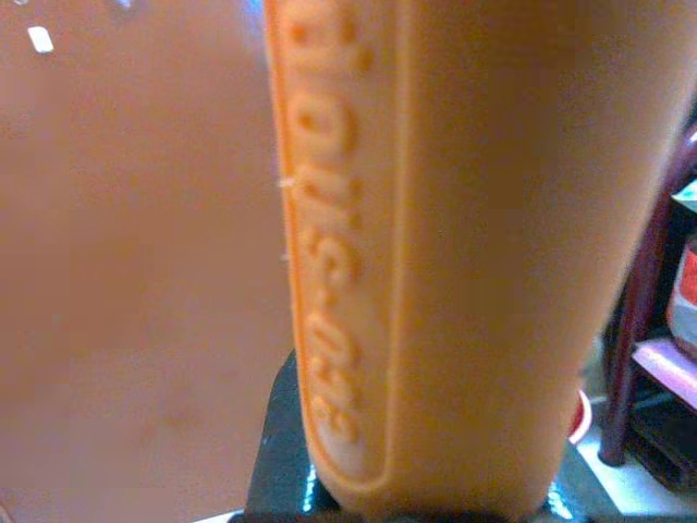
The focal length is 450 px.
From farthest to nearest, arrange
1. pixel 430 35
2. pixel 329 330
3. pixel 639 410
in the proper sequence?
pixel 639 410
pixel 329 330
pixel 430 35

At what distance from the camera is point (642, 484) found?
0.91m

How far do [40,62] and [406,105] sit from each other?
71.7 cm

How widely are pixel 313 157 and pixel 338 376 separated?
31 millimetres

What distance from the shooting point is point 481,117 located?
0.143 feet

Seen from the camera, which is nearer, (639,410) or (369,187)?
(369,187)

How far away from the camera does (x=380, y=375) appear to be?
0.198ft

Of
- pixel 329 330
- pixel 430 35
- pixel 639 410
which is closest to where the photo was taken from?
pixel 430 35

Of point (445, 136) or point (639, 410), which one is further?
point (639, 410)

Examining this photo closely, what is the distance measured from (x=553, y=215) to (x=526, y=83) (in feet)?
0.05

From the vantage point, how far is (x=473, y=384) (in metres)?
0.06

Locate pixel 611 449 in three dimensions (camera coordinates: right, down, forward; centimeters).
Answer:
(54.9, 39.7, 94.7)

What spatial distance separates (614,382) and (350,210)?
3.334ft

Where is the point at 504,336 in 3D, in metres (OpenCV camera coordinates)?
(0.018, 0.009, 0.054)

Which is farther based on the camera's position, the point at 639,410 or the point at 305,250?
the point at 639,410

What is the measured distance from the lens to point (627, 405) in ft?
2.94

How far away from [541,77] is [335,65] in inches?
0.80

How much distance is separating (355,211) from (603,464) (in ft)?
3.77

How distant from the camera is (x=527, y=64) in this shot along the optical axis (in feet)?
0.13

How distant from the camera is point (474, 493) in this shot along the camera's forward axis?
6.5cm

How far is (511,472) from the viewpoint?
0.207ft

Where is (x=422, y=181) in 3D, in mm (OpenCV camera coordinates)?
(7, -9, 47)

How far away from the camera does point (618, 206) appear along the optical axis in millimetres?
49
